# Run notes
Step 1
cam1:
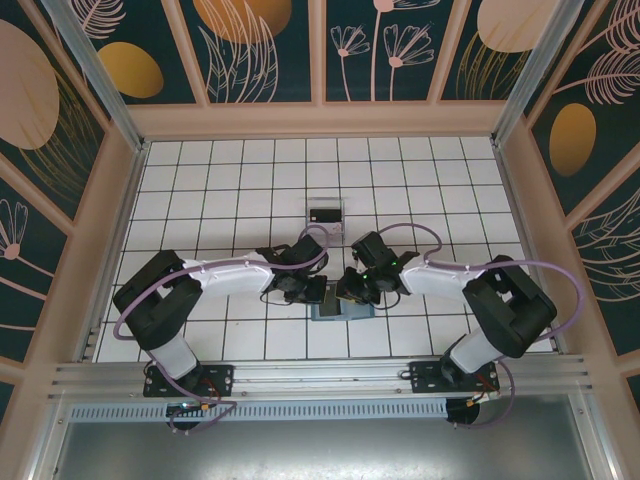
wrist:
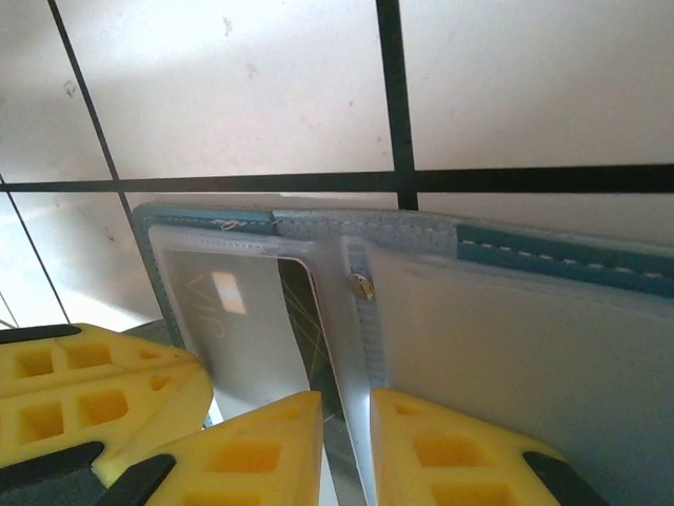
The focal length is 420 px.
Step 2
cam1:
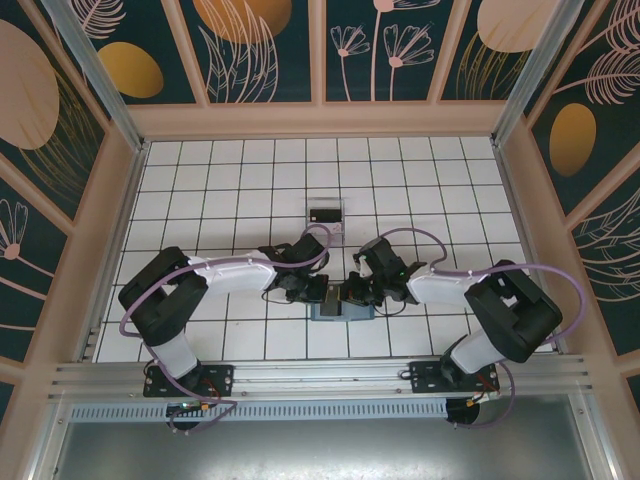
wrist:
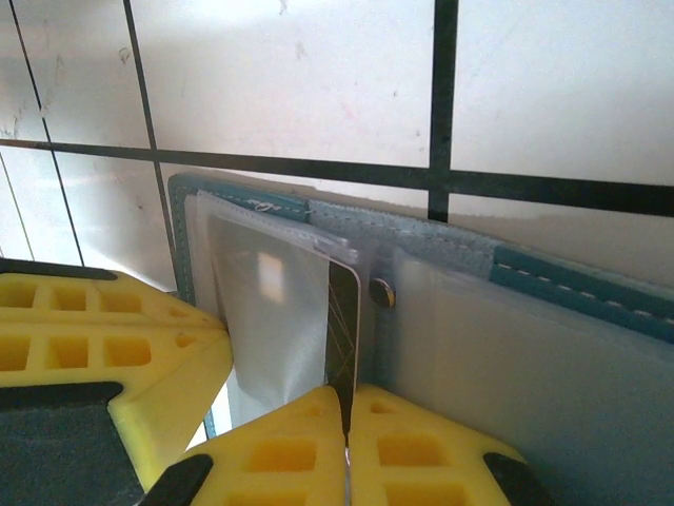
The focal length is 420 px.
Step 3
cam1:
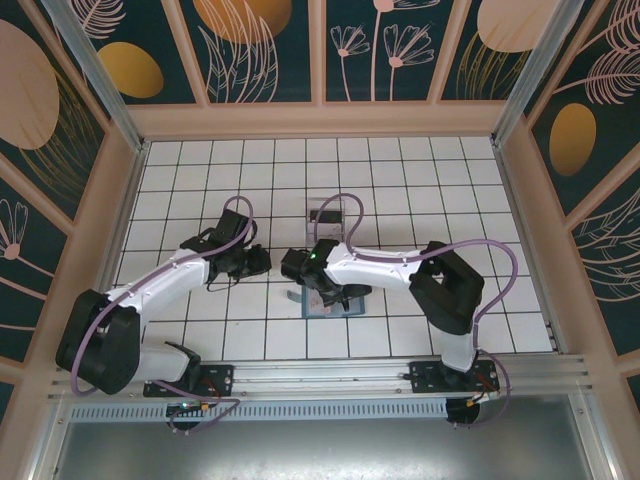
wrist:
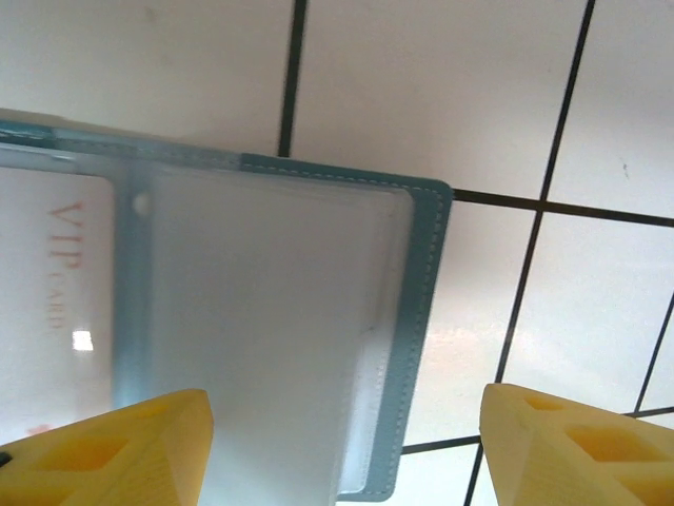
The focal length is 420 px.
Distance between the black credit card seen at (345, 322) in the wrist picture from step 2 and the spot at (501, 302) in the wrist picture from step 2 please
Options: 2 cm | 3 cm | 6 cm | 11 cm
3 cm

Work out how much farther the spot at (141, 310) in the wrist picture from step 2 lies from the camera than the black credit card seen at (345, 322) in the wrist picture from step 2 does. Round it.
3 cm

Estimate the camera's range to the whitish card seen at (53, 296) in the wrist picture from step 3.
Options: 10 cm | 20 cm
10 cm

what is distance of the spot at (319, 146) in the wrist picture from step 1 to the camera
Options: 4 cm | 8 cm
8 cm

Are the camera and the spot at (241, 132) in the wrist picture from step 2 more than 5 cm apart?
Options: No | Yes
Yes

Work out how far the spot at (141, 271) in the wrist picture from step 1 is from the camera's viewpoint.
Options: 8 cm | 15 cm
15 cm

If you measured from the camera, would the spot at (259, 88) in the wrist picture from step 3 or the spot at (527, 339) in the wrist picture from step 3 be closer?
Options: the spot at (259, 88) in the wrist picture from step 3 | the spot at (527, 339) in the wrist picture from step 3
the spot at (259, 88) in the wrist picture from step 3

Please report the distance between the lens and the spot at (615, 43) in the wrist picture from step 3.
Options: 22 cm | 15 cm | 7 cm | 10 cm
15 cm

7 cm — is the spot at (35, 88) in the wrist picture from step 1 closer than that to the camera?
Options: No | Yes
No

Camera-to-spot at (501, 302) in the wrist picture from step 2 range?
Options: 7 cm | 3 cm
7 cm

